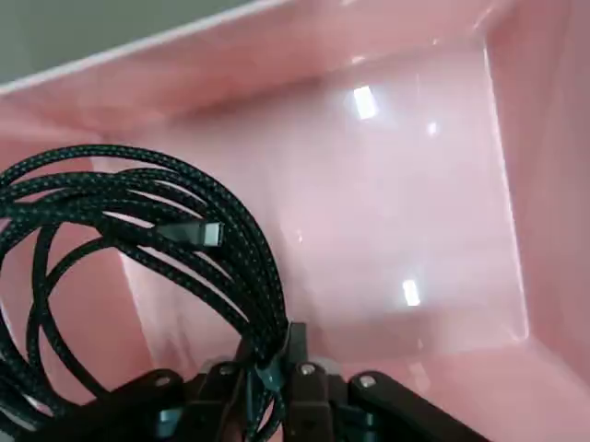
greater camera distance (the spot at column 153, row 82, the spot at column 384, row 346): The spot at column 384, row 346.
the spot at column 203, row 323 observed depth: 29 cm.
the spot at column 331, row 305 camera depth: 27 cm.
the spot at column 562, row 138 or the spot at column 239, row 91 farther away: The spot at column 239, row 91.
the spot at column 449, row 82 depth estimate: 23 cm.
